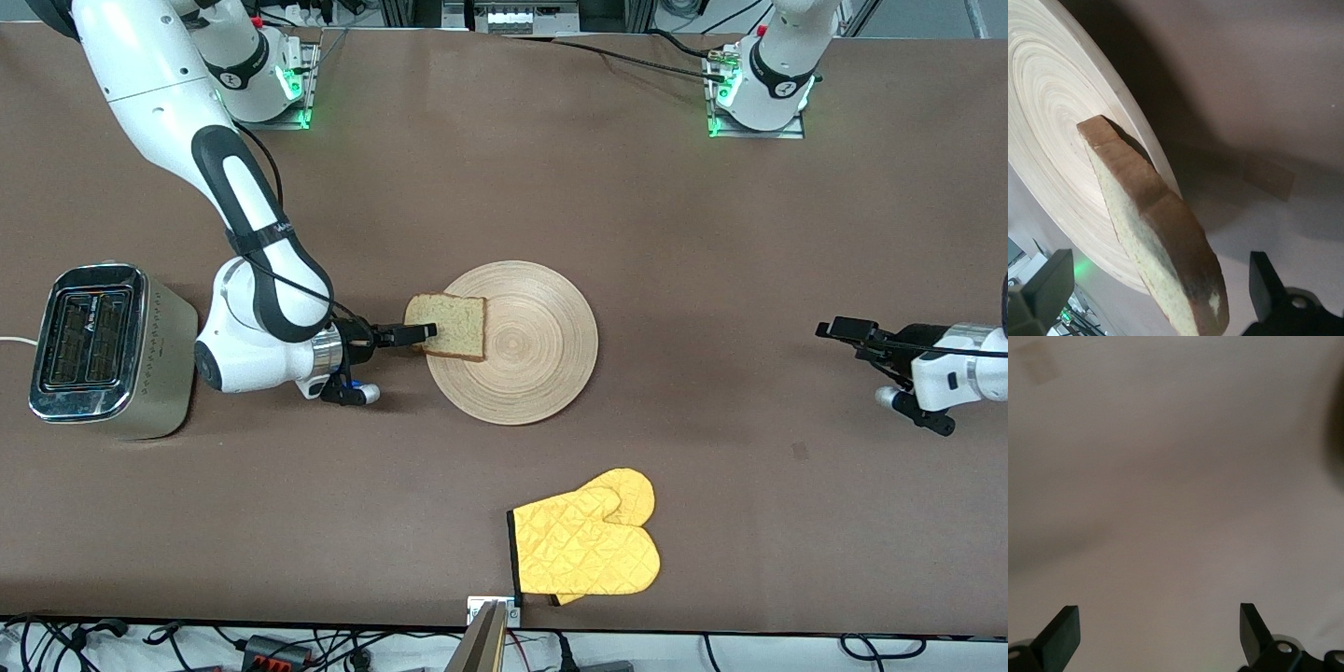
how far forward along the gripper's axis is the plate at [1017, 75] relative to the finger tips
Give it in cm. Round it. 14 centimetres ahead.
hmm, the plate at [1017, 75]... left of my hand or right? Looks like left.
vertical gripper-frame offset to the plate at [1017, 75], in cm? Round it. Estimate: 11 centimetres up.
